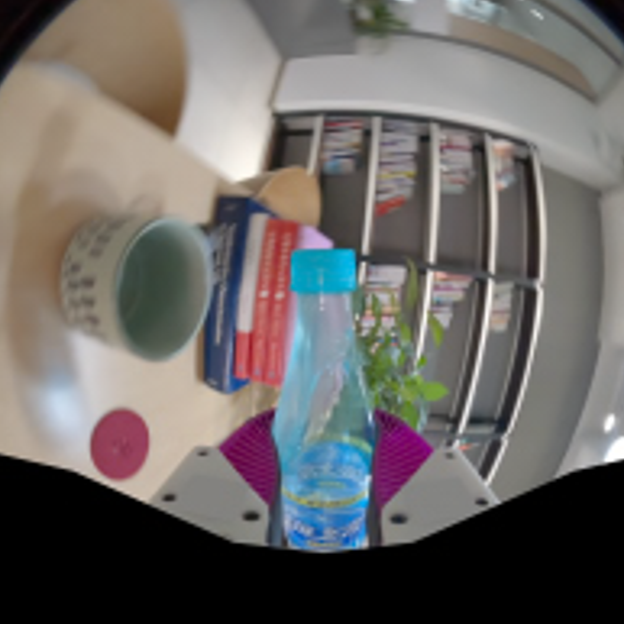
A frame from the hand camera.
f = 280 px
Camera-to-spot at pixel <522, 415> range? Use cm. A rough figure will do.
About 170 cm.

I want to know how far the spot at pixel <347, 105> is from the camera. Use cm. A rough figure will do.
About 158 cm.

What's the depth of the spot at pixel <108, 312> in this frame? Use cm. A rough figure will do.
About 12 cm.

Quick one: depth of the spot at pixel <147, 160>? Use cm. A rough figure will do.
About 20 cm.

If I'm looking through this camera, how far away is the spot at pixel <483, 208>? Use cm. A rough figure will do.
About 166 cm.

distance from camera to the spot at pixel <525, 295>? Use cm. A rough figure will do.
About 165 cm.

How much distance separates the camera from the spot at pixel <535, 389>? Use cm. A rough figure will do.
About 166 cm.

